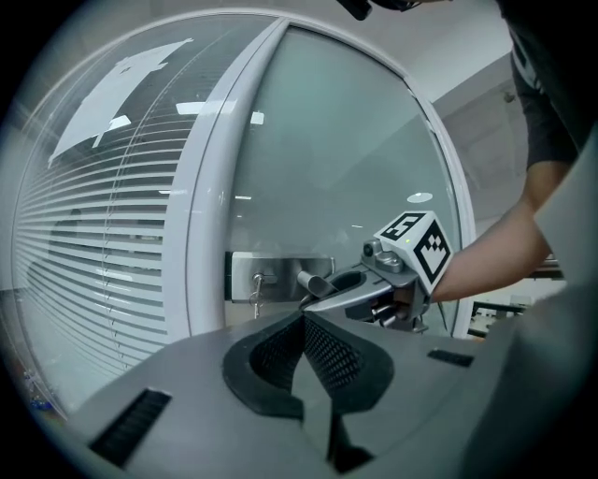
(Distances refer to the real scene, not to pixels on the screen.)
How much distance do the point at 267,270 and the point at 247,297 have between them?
47mm

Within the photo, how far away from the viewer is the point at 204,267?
0.472 feet

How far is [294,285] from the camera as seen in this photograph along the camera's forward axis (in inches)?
7.47

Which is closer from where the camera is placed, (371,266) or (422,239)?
(422,239)

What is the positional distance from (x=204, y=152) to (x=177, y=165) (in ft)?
0.14

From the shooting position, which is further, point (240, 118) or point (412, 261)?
point (240, 118)

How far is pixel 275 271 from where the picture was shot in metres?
0.19

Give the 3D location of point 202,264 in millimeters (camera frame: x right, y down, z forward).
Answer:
(-113, 29, 143)

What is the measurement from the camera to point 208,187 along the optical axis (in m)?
0.15

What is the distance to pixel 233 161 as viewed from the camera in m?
0.17

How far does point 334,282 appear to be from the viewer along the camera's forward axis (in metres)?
0.18

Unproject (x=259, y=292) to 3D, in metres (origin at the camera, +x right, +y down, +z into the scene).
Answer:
(-0.055, 0.071, 0.179)

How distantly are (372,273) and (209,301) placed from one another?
0.20 metres

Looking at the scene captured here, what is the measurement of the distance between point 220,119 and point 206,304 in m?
0.26

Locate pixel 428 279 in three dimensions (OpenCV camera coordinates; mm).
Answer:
(141, 44, 120)

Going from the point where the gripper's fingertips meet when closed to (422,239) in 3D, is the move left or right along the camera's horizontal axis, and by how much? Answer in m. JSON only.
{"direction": "right", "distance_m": 0.123}

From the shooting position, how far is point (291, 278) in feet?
0.62

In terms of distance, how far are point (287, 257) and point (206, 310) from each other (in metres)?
0.12

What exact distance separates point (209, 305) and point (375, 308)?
0.19 metres

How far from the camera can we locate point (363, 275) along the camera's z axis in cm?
16.5

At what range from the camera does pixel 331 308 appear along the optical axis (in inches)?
5.48

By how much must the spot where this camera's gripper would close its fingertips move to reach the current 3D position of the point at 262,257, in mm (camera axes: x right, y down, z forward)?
(-59, -29, 74)

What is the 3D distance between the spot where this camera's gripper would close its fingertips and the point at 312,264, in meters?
0.09
